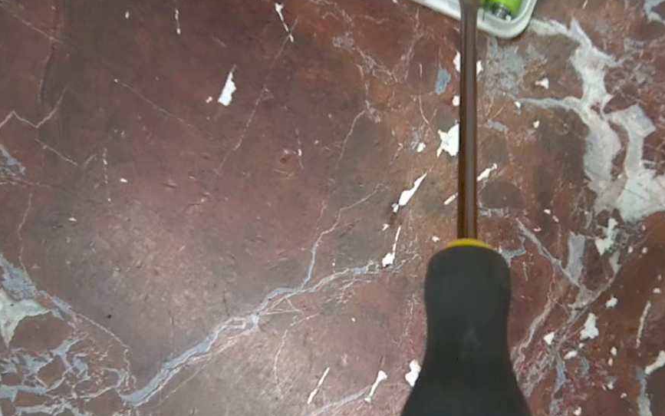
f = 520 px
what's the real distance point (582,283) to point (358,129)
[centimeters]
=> Estimated: 10 centimeters.
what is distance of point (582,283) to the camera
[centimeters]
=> It's about 17 centimeters away.
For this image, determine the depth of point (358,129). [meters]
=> Somewhere near 0.20 meters.
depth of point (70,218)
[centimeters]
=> Estimated at 22 centimeters.
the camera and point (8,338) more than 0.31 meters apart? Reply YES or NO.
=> NO
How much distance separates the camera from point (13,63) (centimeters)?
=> The depth is 23 centimeters.
